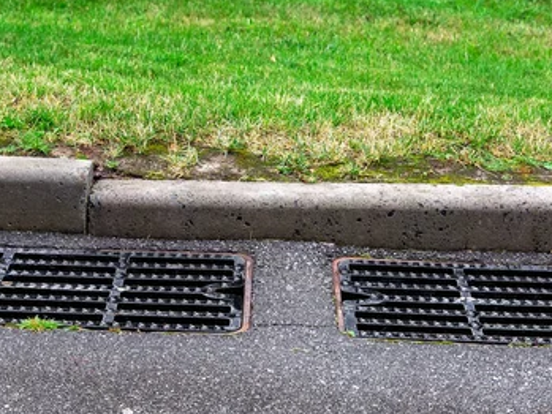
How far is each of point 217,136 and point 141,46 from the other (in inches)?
133

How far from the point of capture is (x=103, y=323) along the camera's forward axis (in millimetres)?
3428

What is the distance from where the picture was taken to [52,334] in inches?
132

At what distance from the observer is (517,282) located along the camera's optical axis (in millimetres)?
3787

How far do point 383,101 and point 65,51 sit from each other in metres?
2.71

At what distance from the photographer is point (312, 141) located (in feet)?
14.8

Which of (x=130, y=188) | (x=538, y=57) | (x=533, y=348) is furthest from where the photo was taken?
(x=538, y=57)

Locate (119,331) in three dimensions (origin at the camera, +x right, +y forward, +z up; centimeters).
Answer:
(-52, 339, -41)

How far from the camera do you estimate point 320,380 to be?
314 centimetres

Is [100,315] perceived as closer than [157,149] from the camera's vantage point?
Yes

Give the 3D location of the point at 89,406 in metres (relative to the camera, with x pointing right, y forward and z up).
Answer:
(-0.54, 2.96, -0.58)

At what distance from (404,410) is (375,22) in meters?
7.25

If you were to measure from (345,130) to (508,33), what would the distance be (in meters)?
5.59

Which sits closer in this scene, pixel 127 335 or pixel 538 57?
pixel 127 335

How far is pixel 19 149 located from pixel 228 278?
115 centimetres

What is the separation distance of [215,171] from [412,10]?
21.6 feet

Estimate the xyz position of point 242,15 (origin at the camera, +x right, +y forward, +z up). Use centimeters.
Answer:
(-31, 964, 179)

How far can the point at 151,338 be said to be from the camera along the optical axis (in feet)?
11.0

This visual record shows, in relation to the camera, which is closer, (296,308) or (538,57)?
(296,308)

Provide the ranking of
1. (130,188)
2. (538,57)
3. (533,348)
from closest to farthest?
(533,348) < (130,188) < (538,57)

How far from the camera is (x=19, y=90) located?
5.03 m

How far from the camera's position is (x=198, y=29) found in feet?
29.0

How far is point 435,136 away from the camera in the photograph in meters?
4.64
